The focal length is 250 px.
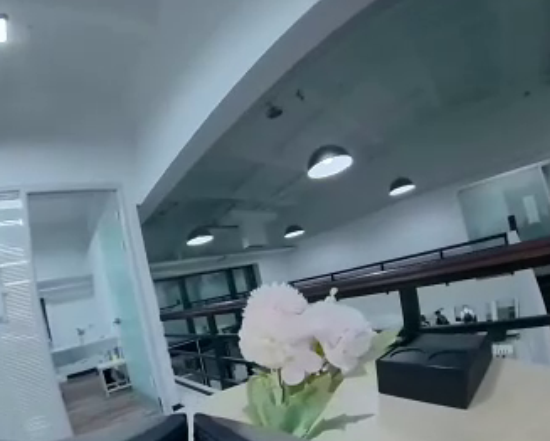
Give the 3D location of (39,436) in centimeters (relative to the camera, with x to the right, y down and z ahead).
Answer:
(-173.3, 163.6, 92.1)

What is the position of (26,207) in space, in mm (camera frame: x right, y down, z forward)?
(-2059, -241, 1529)

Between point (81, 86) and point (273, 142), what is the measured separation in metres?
2.829

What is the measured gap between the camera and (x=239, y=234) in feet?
17.407

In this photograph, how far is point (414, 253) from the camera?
5.552 meters

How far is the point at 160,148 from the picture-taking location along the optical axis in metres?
2.040

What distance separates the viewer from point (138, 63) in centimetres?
226.2

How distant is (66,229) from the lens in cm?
272.3

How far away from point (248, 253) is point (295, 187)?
1.786 m

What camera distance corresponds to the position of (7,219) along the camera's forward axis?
4.556 feet

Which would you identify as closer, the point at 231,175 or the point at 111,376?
the point at 111,376

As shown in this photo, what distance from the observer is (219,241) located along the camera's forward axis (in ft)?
16.018

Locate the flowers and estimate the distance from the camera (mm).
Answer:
(303, 332), 195 mm

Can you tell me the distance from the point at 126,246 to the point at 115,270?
0.468 meters

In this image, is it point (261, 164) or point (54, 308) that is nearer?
point (54, 308)

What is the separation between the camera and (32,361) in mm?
1149

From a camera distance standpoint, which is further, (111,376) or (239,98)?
(111,376)

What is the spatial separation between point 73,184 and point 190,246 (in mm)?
2775
